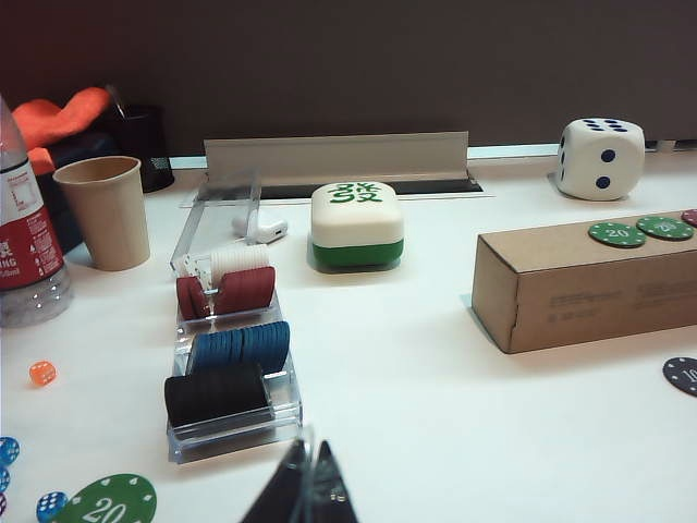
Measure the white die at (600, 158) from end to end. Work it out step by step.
Actual size: about 10.2 cm
Opposite edges: (595, 199), (606, 118)
Size in pixels = sqrt((606 - 595)^2 + (199 - 118)^2) = 82 px
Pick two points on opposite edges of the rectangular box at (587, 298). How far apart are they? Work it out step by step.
Actual size: about 8.9 cm
Opposite edges: (579, 223), (592, 340)
Size in pixels = sqrt((592 - 579)^2 + (340 - 223)^2) = 118 px
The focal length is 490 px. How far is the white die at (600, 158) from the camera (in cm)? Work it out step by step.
Distance = focal length * actual size / size in pixels = 490 * 10.2 / 82 = 61.0 cm
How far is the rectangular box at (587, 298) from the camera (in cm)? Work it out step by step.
Distance = focal length * actual size / size in pixels = 490 * 8.9 / 118 = 37.0 cm
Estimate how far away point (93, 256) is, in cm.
47.8
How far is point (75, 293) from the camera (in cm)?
44.7
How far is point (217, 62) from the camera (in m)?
0.665
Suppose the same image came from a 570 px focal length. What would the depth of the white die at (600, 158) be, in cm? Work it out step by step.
Distance = focal length * actual size / size in pixels = 570 * 10.2 / 82 = 70.9 cm
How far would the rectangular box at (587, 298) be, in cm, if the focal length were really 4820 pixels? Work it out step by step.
Distance = focal length * actual size / size in pixels = 4820 * 8.9 / 118 = 363.5 cm
